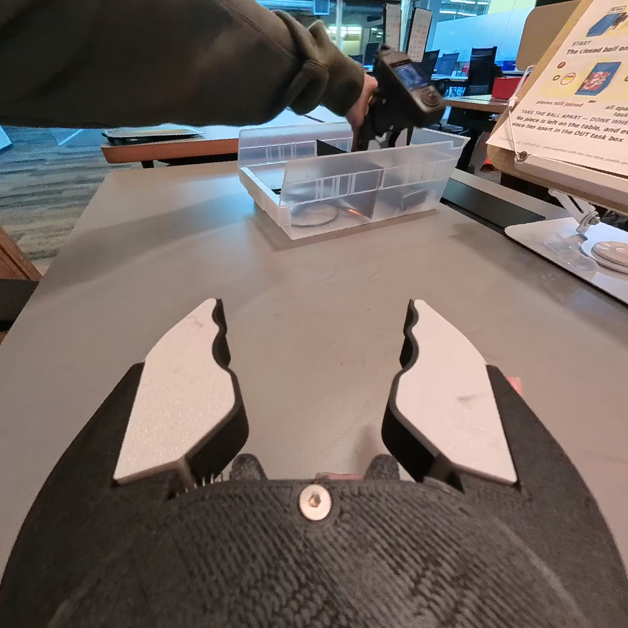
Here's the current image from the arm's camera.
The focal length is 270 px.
[INFO] estimated 3D distance, the document stand at (x=567, y=235) to the black divider at (x=362, y=208) (inches): 11.3
[INFO] depth separation the printed sheet at (x=585, y=89) to the document stand at (x=567, y=235) (inches): 4.4
[INFO] Distance (the printed sheet at (x=585, y=89), the olive sleeve at (x=209, y=62)) (inches): 14.5
[INFO] camera range to the black divider at (x=362, y=208) (inches): 15.3
